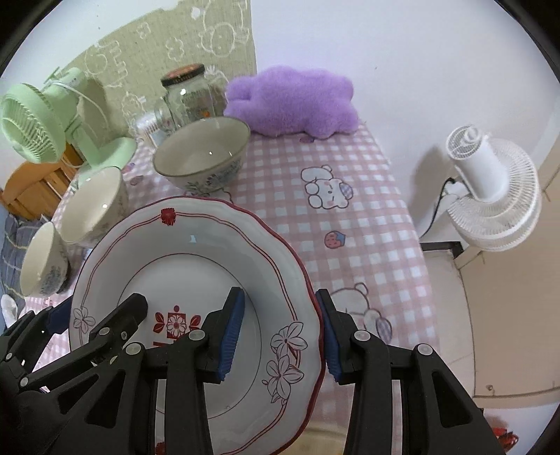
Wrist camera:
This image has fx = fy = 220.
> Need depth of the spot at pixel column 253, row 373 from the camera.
It's roughly 10.0 cm from the lens.
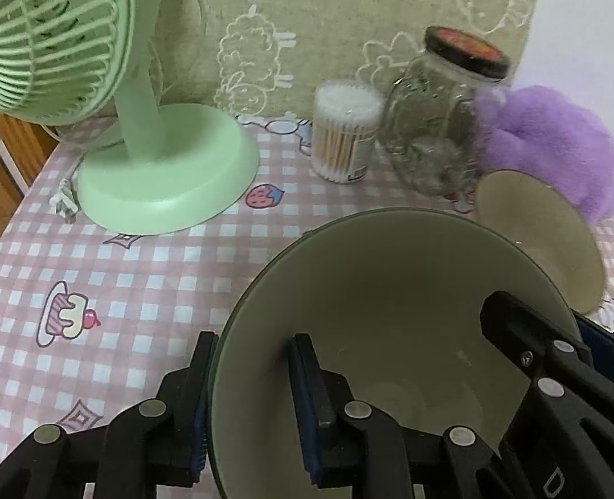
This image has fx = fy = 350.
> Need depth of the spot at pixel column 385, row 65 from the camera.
It's roughly 31.4 cm from the lens.
